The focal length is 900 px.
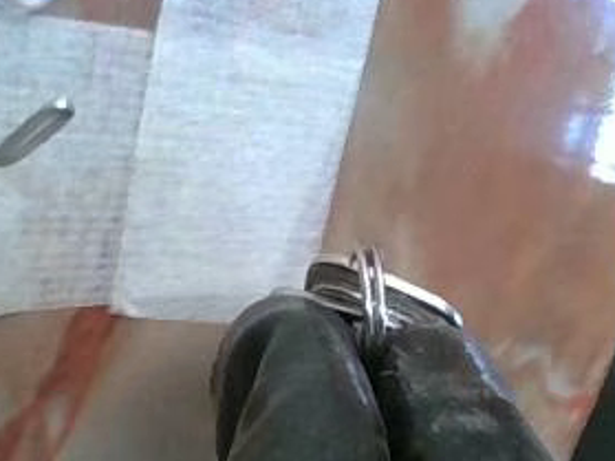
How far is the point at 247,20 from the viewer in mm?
115

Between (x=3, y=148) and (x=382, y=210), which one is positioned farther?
(x=382, y=210)

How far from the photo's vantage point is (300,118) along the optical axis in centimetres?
12.7

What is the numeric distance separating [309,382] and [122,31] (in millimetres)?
47

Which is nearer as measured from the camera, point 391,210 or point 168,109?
point 168,109

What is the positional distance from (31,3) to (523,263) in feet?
0.40

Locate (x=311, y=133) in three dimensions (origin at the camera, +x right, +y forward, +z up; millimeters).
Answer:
(1, 129, 14)

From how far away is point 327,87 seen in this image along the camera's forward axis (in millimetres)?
128

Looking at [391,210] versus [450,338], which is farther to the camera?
[391,210]

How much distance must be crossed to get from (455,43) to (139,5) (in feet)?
0.20

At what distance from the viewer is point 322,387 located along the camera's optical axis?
3.11 inches

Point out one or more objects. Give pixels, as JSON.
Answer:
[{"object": "key ring", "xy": [380, 294]}]

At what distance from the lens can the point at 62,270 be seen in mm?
106

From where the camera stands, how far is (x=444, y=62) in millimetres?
146

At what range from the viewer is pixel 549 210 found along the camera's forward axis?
0.609 feet

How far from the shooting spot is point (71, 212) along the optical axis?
0.10 m

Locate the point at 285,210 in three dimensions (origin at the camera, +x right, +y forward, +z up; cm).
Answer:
(-0.3, 13.0, 0.3)

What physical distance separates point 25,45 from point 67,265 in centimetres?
2.7
